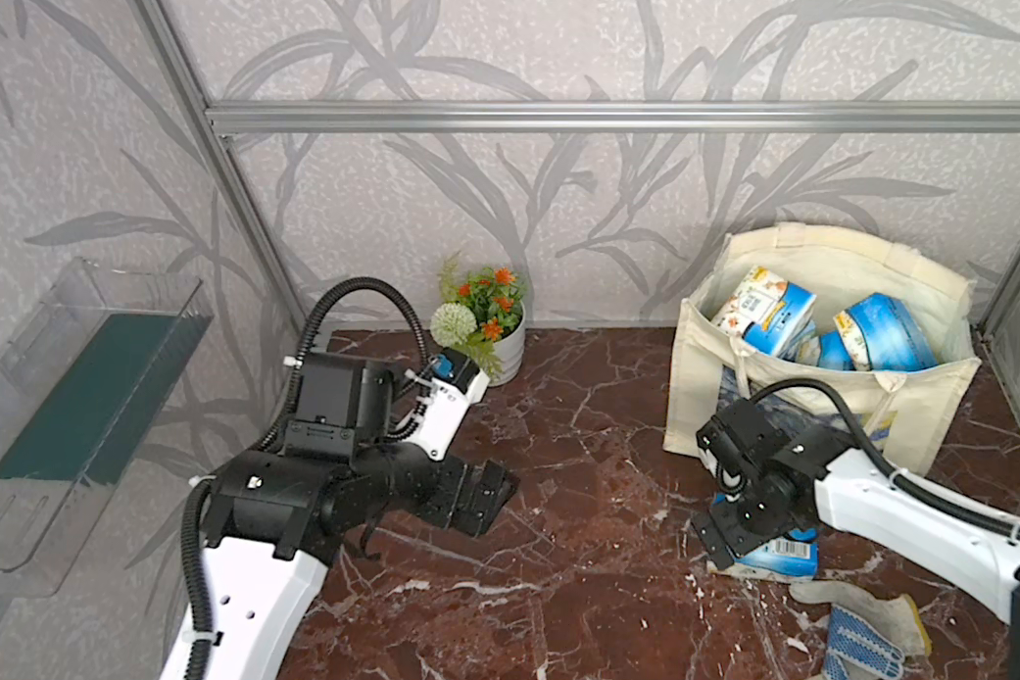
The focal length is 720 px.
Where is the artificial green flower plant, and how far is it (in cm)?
(476, 313), 105.5 cm
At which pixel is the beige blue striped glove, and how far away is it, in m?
(877, 636), 0.871 m
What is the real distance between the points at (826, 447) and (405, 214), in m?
0.757
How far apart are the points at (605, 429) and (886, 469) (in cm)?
57.1
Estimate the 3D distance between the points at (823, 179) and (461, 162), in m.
0.529
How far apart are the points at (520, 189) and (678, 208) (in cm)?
24.0
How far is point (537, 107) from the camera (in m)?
0.962
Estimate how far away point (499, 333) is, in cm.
106.9
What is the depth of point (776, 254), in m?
0.980
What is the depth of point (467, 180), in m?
1.059
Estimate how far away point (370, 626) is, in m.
0.906
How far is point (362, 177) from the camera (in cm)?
105.1
